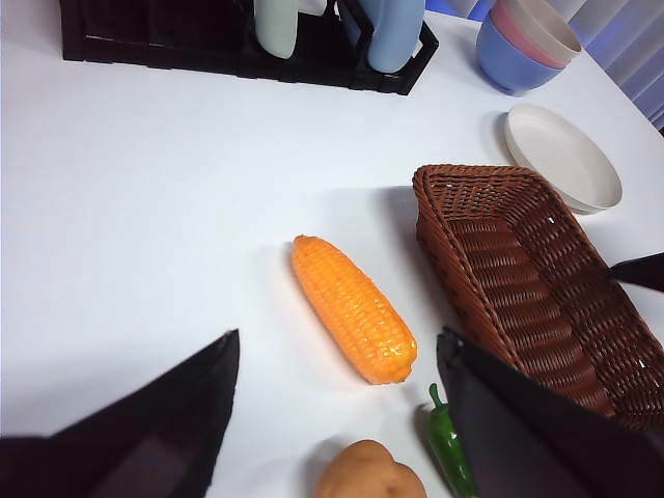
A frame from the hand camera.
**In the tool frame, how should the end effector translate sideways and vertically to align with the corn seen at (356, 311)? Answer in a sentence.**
Aligning the claw with the corn seen at (356, 311) in the gripper frame takes 12 mm to the right and 91 mm down.

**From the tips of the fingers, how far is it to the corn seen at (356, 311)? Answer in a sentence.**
The separation between the fingertips and the corn seen at (356, 311) measures 213 mm.

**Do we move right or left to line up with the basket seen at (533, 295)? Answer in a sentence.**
To line up with the basket seen at (533, 295), the gripper must shift right.

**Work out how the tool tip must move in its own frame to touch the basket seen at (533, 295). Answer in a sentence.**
Measured from the fingertips in the end effector's frame, the basket seen at (533, 295) lies 197 mm to the right, 140 mm down and 319 mm forward.

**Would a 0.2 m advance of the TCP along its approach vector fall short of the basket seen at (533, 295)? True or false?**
true

